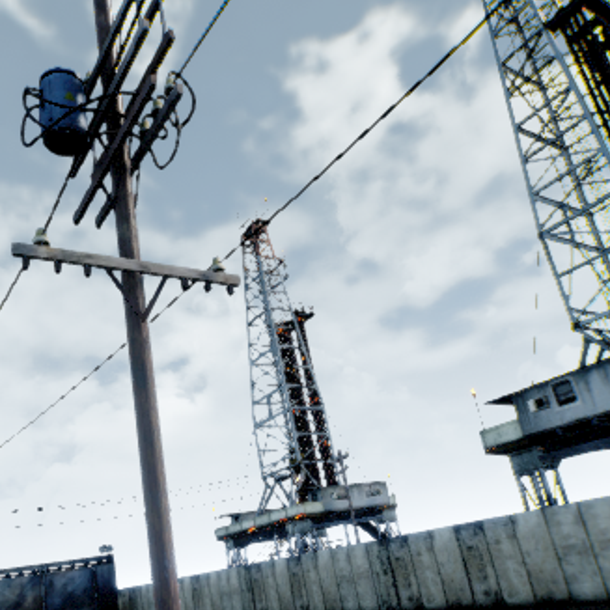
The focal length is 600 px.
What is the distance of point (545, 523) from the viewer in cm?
1953

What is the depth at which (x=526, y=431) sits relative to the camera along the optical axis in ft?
79.8

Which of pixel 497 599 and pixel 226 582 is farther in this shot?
pixel 226 582

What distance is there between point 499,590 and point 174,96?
2050cm

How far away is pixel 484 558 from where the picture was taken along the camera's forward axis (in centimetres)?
2103

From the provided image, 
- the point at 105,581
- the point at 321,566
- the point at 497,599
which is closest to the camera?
the point at 497,599

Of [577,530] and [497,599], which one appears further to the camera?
[497,599]

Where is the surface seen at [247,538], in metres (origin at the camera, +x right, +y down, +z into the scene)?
(-5.22, 20.53, 50.07)

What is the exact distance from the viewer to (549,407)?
23.6 m

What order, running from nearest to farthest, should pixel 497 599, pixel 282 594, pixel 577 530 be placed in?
pixel 577 530 < pixel 497 599 < pixel 282 594

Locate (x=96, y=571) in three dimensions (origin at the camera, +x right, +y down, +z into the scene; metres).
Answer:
(-16.46, 20.99, 43.61)

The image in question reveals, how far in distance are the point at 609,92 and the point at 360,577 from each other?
24346 millimetres

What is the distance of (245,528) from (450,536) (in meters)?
29.2

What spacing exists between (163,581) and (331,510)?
41293mm

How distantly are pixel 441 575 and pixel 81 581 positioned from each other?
32250 millimetres

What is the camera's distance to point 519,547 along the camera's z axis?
20084 millimetres

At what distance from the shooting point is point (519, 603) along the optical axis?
19808mm

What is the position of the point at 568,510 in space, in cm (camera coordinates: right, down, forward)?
(816, 656, 1904)

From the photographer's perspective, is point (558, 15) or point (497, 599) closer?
point (497, 599)

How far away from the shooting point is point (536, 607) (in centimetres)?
1935

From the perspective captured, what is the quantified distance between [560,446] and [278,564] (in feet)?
48.8

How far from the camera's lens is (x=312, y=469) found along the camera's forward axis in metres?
54.3

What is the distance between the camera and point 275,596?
30.0 metres
